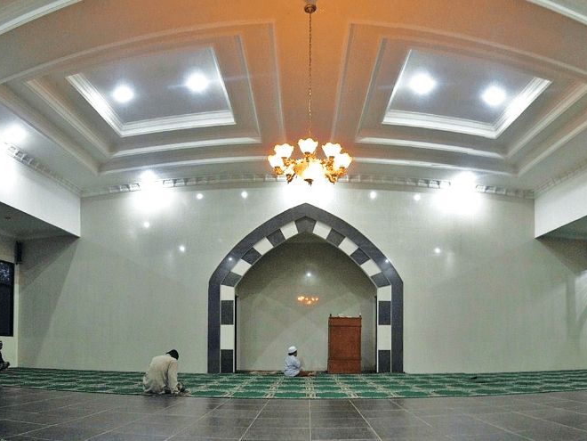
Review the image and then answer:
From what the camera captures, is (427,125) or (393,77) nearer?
(393,77)

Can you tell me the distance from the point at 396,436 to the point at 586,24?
12.0 feet

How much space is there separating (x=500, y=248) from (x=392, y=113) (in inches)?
136

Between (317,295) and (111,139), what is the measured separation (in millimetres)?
4315

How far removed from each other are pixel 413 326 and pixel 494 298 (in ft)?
4.76

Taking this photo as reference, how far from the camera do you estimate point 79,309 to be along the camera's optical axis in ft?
32.4

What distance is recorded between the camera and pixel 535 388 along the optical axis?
20.3ft

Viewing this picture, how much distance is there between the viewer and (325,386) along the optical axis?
6785 mm

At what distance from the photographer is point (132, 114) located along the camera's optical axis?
7.77 meters

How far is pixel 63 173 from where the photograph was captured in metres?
9.21

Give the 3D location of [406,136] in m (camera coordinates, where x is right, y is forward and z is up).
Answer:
(1.54, 8.03, 1.15)

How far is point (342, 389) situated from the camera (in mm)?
6321

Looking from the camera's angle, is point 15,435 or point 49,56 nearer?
point 15,435

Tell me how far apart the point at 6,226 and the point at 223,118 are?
441cm

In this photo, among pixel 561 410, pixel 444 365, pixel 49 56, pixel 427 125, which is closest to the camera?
pixel 561 410

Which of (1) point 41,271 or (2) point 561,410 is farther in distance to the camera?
(1) point 41,271

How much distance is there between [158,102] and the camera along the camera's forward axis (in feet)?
24.1

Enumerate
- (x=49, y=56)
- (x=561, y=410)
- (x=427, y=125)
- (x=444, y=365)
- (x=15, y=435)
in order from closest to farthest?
(x=15, y=435)
(x=561, y=410)
(x=49, y=56)
(x=427, y=125)
(x=444, y=365)

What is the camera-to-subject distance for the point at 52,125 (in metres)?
7.62

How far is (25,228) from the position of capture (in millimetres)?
9819

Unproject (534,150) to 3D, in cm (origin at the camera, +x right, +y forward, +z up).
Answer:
(338, 810, 99)

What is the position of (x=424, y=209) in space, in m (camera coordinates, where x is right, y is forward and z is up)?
(2.13, 9.48, 0.17)

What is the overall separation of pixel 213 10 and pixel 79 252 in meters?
6.14
